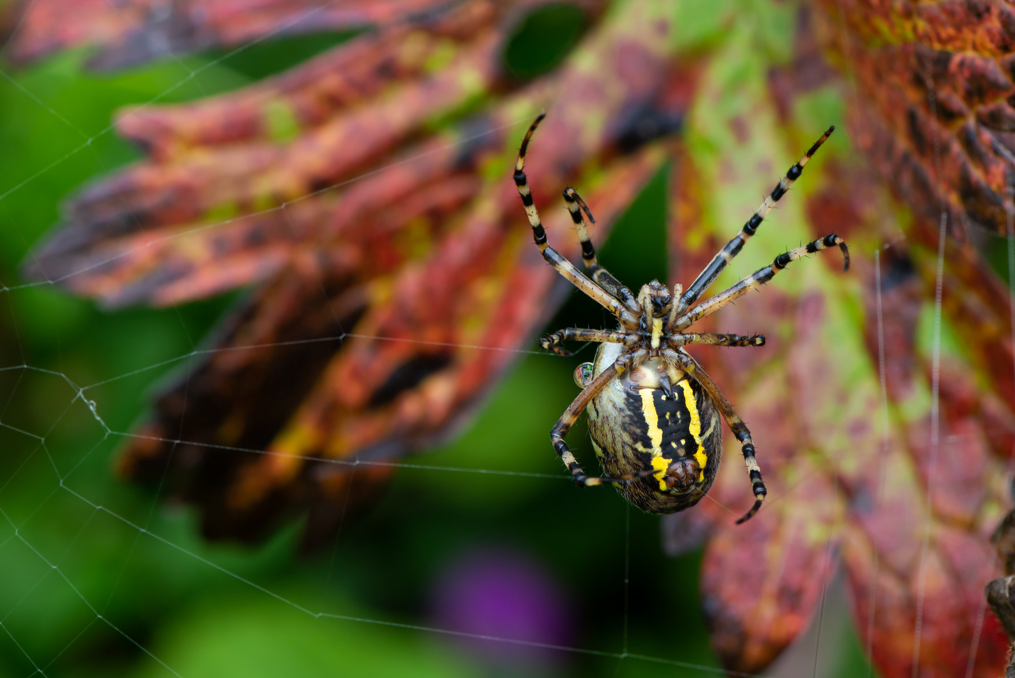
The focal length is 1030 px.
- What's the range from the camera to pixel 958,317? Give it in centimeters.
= 8
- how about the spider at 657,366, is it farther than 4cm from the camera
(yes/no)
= yes
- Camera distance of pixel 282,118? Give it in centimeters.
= 8
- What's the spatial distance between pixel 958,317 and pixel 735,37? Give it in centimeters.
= 3
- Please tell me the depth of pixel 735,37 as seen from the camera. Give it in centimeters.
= 8
